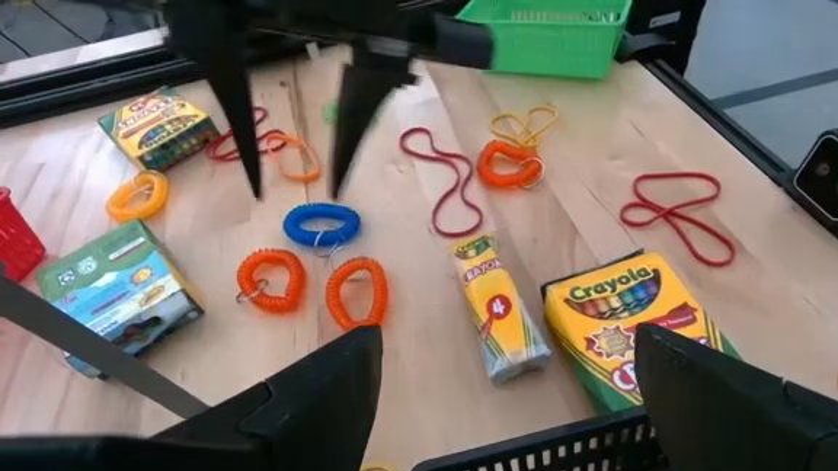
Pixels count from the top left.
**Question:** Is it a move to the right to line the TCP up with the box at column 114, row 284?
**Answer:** no

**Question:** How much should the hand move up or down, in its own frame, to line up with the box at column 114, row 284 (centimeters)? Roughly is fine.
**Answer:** down: 6 cm

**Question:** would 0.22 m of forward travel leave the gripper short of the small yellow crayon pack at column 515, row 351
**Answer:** no

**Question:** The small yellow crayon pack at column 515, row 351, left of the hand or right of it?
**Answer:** right

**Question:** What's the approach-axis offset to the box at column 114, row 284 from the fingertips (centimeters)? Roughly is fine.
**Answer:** approx. 19 cm

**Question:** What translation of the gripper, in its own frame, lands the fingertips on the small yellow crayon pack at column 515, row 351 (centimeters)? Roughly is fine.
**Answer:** right: 1 cm; down: 7 cm; forward: 13 cm

